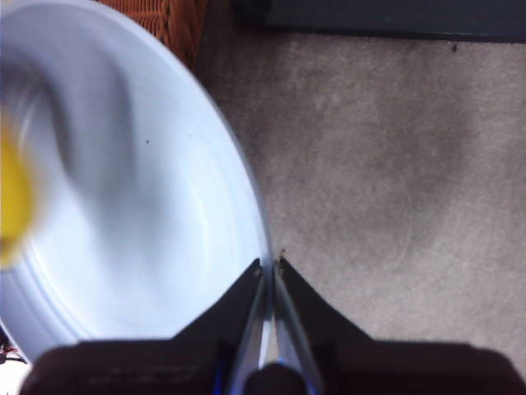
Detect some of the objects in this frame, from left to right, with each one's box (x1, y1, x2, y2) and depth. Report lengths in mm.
1. yellow object: [0, 114, 34, 270], 190 mm
2. brown wicker basket: [98, 0, 208, 69], 255 mm

